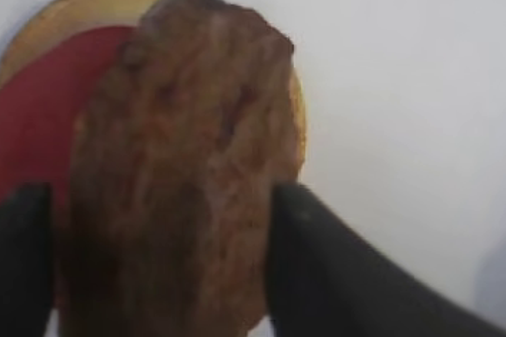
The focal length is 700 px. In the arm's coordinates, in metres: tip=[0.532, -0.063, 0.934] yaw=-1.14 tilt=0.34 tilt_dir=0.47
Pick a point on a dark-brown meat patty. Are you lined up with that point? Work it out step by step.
Dark-brown meat patty: pixel (177, 200)
Going straight down, the gripper lands at: (163, 235)
Gap right in the image ~ 0.002 m
Gap up in the image ~ 0.007 m
Image right, in the arm's axes = (cos(yaw), sin(yaw)) = (cos(-1.14), sin(-1.14)) = (0.418, -0.909)
Image up, in the arm's axes = (-sin(yaw), cos(yaw)) = (0.909, 0.418)
Move = gap right * image right + gap up * image up = 0.002 * (0.418, -0.909) + 0.007 * (0.909, 0.418) = (0.007, 0.001) m
Goal = tip + move = (0.532, -0.063) + (0.007, 0.001) = (0.539, -0.062) m
Distance to move = sqrt(0.007**2 + 0.001**2) = 0.007 m
Lined up (within 0.02 m)? 0.007 < 0.02, so yes
